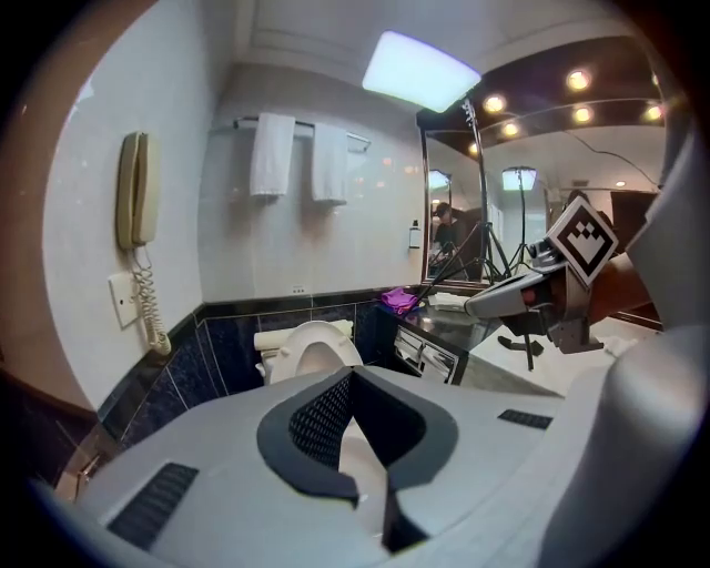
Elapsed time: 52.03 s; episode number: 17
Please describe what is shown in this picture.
The picture shows a wide-angle view of a bathroom with a toilet, hanging white towels, a wall-mounted telephone, a counter and a large mirror, with gray gripper equipment in the foreground.
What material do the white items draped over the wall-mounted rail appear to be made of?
Fabric, likely terry cloth
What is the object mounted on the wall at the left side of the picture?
A corded telephone
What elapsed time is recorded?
The recorded elapsed time is 52.03 s.
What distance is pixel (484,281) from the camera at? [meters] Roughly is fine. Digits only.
0.88
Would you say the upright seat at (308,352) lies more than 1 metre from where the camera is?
nope
